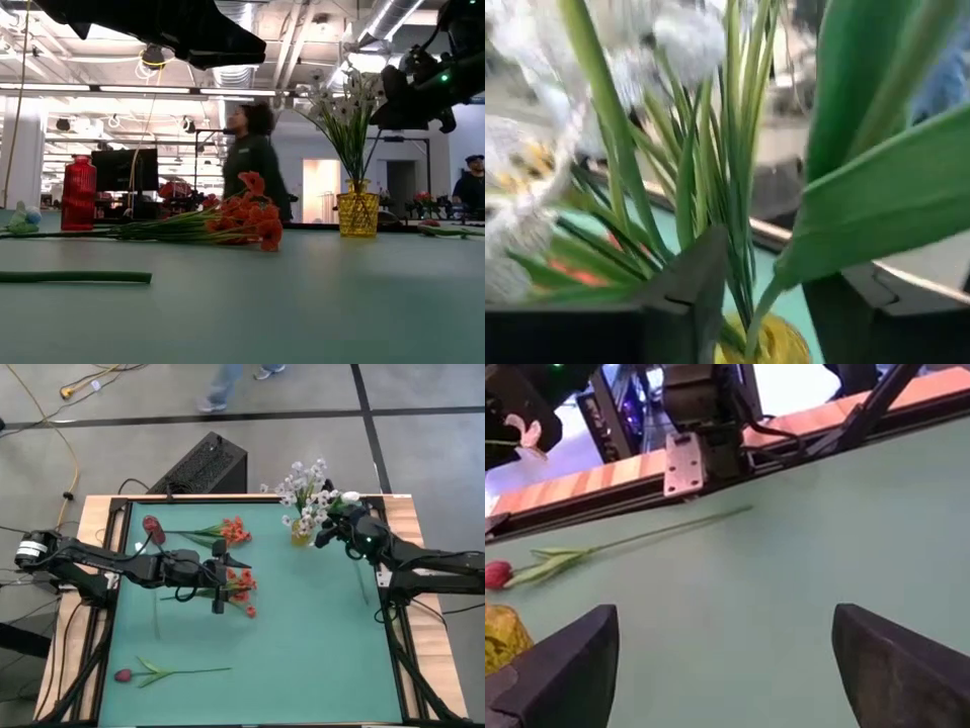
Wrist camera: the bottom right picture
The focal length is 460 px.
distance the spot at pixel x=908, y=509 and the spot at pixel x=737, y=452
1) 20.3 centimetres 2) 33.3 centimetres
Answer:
1
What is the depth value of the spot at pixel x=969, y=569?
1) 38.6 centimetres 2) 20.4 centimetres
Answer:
1
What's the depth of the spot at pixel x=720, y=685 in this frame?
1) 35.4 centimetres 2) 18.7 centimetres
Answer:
1
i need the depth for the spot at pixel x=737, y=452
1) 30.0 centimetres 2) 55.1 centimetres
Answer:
2
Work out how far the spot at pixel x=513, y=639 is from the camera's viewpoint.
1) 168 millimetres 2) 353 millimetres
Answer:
2
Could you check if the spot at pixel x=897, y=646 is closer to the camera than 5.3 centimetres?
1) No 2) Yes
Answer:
1
